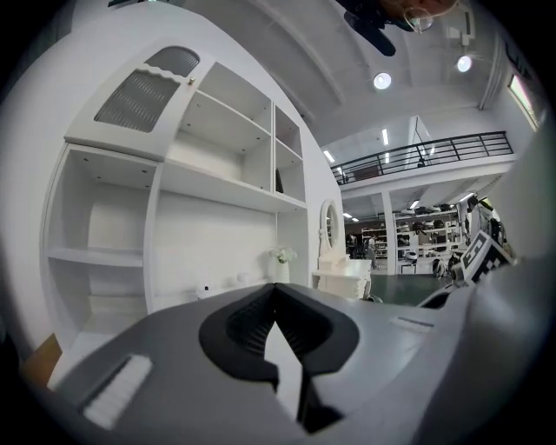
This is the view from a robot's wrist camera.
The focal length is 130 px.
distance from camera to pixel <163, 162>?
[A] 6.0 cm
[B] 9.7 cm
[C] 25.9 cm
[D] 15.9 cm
[C] 25.9 cm
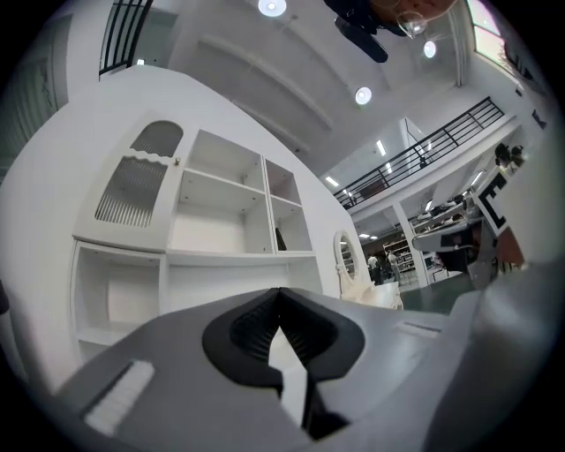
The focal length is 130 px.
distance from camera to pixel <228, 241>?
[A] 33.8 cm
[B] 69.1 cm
[B] 69.1 cm
